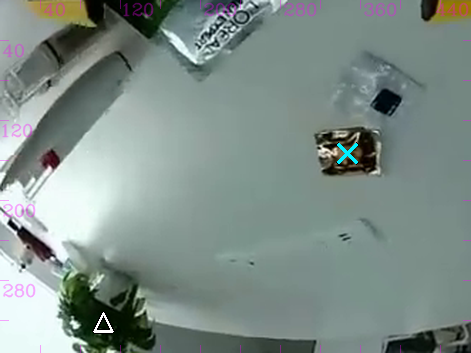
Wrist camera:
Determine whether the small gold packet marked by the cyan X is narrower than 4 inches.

yes

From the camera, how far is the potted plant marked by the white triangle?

~29 inches

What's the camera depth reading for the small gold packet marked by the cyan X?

~11 inches

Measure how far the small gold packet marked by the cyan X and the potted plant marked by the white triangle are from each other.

~35 inches

